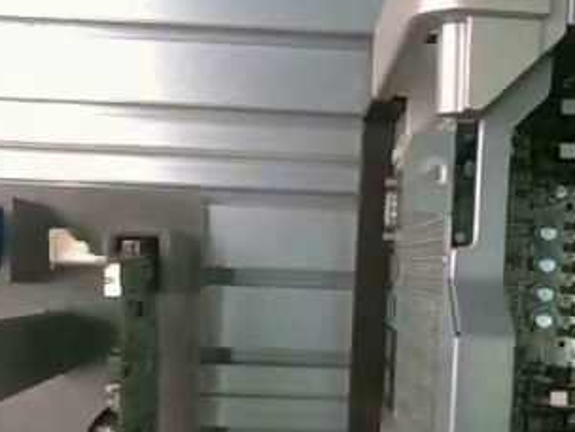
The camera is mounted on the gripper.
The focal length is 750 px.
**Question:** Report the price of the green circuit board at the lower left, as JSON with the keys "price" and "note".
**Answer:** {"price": null, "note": "The price can't be told from the photo."}

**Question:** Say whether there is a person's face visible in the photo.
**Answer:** No, there is no person's face visible in the photo.

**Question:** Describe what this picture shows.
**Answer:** A close view shows a ridged silvery metal surface with a green circuit board in a grey holder at the lower left, and a grey metal structure beside a dark board with small round components on the right.

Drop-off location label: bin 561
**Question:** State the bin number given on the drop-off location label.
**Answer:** The drop-off location label gives bin 561.

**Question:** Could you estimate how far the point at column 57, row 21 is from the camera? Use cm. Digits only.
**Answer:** 38.5

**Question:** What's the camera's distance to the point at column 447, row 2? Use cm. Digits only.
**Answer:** 21.3

